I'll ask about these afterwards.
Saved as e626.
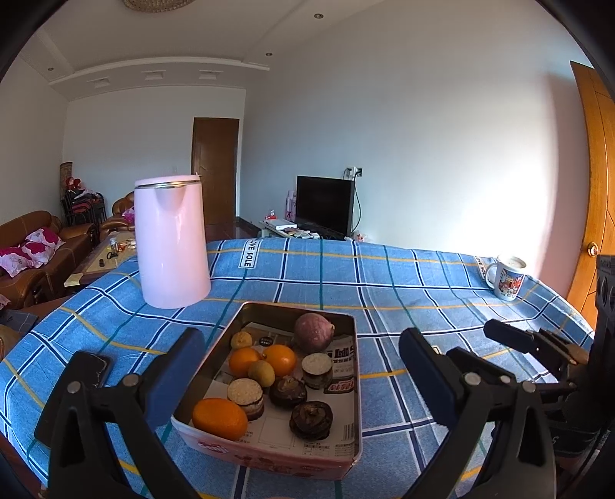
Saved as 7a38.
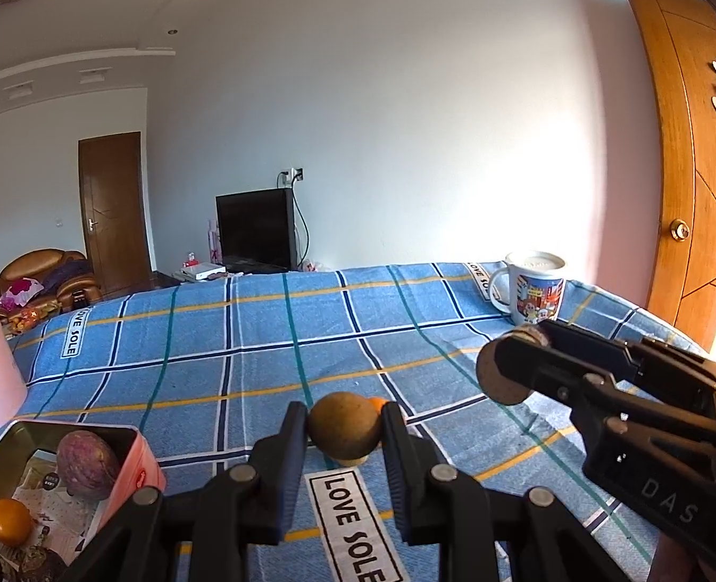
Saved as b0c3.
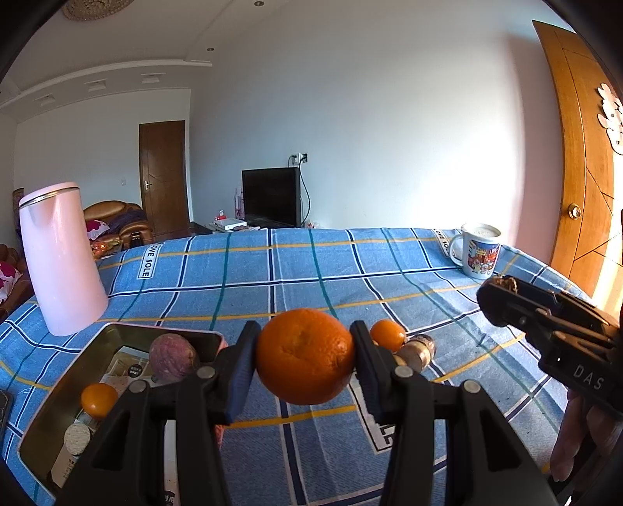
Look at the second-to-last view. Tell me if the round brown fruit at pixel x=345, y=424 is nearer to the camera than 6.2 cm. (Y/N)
N
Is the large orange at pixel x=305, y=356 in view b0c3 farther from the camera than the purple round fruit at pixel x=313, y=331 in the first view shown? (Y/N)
N
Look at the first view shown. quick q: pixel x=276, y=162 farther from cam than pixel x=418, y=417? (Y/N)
Y
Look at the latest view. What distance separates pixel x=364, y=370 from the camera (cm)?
8.6
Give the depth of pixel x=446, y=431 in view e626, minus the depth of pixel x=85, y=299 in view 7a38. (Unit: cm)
-210.5
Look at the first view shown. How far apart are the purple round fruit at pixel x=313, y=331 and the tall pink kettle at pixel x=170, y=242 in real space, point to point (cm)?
25.2
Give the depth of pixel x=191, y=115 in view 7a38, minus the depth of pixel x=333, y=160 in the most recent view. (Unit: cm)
88.4
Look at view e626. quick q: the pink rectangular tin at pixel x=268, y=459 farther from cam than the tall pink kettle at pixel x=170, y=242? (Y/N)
N
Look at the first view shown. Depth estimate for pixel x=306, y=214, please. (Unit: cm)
220.2
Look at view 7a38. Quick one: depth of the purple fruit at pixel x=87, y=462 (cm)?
12.7
